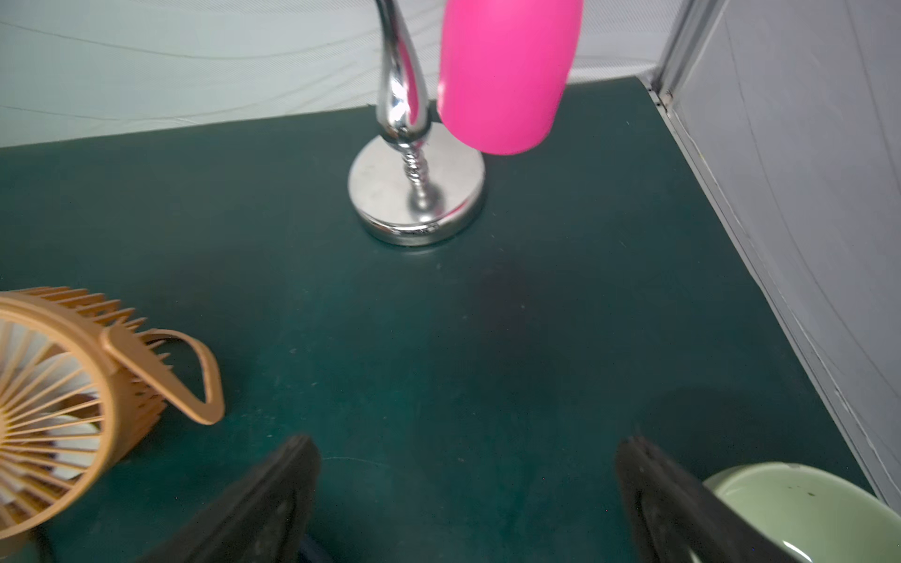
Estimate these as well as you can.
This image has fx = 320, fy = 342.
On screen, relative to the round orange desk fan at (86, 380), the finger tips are lower.
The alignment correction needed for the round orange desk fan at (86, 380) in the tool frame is 23.6 centimeters to the left and 5.6 centimeters down.
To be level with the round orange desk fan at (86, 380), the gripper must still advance 8.6 centimeters.
